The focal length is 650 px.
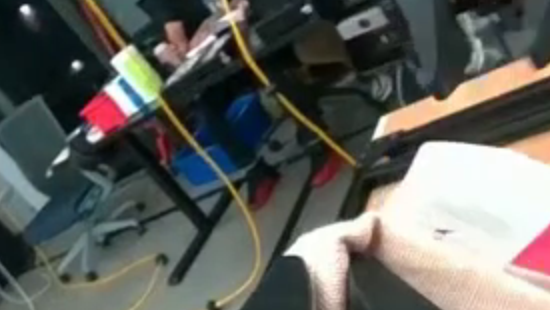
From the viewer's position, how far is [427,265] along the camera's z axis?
0.112 meters

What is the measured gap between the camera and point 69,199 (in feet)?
13.821

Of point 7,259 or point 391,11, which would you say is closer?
point 391,11

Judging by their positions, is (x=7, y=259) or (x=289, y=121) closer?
(x=289, y=121)

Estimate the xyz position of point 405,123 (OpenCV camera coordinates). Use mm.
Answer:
(171, -41, 860)

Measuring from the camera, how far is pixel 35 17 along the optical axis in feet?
14.391

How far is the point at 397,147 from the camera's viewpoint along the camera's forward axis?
2.671 ft

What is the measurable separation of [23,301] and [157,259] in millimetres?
1474

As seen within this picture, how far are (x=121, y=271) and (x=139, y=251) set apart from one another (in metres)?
0.163

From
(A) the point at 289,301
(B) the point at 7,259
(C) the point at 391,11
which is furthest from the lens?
(B) the point at 7,259

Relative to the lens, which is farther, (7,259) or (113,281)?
(7,259)

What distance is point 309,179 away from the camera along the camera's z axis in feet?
10.368

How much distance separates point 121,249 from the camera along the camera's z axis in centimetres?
412.7

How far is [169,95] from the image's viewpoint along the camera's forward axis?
247.7 cm

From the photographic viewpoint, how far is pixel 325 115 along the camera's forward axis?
302.4 cm

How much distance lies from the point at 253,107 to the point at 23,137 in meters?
1.518

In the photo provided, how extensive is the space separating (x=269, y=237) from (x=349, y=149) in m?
0.542

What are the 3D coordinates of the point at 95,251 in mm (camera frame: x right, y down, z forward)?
(-1219, 652, 4334)

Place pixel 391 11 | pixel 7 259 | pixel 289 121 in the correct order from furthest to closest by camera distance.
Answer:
1. pixel 7 259
2. pixel 289 121
3. pixel 391 11

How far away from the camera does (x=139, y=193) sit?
4358mm

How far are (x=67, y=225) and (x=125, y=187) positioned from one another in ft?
1.699

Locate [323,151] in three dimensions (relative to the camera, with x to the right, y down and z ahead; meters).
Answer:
(0.237, -0.017, 3.239)

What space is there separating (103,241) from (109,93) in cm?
199.0
